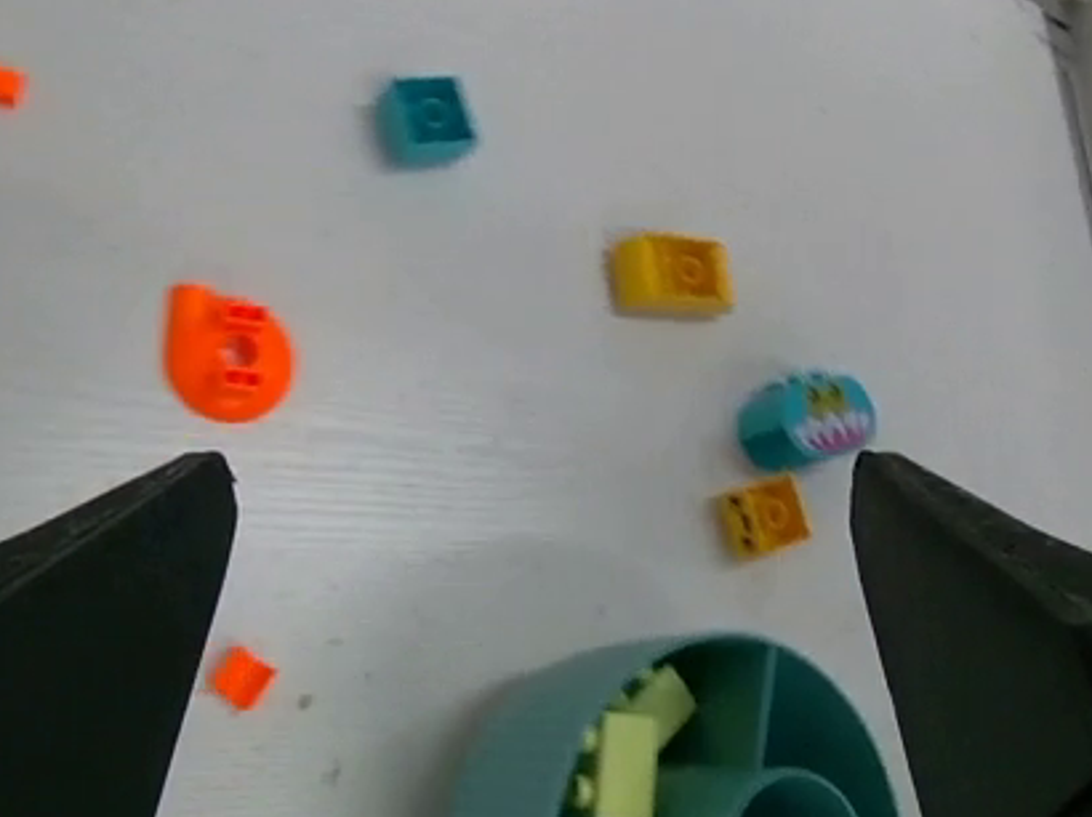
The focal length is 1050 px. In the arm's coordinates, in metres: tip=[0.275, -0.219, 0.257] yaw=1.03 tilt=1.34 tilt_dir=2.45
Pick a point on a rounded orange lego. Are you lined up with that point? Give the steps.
Rounded orange lego: pixel (227, 347)
Where the gripper would land if it went straight down: (173, 670)
Gap right in the picture ≈ 0.001 m
Gap up in the picture ≈ 0.113 m
Picture right, in the arm's axes = (cos(yaw), sin(yaw)) = (cos(1.03), sin(1.03)) = (0.515, 0.857)
Picture up, in the arm's axes = (-sin(yaw), cos(yaw)) = (-0.857, 0.515)
Move = gap right · picture right + gap up · picture up = 0.001 · (0.515, 0.857) + 0.113 · (-0.857, 0.515) = (-0.096, 0.059) m
Goal = tip + move = (0.275, -0.219) + (-0.096, 0.059) = (0.179, -0.160) m
Length of the move = √((-0.096)² + 0.059²) = 0.113 m
Lined up (within 0.02 m)? 0.113 ≥ 0.02, so no
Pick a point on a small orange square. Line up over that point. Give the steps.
Small orange square: pixel (243, 674)
Where the gripper would land if it went straight down: (173, 670)
Gap right in the picture ≈ 0.022 m
Gap up in the picture ≈ -0.001 m
Picture right, in the arm's axes = (cos(yaw), sin(yaw)) = (cos(1.03), sin(1.03)) = (0.515, 0.857)
Picture up, in the arm's axes = (-sin(yaw), cos(yaw)) = (-0.857, 0.515)
Move = gap right · picture right + gap up · picture up = 0.022 · (0.515, 0.857) + (-0.001) · (-0.857, 0.515) = (0.012, 0.018) m
Goal = tip + move = (0.275, -0.219) + (0.012, 0.018) = (0.287, -0.201) m
Length of the move = √(0.012² + 0.018²) = 0.022 m
Lined up already (within 0.02 m)? 0.022 ≥ 0.02, so no
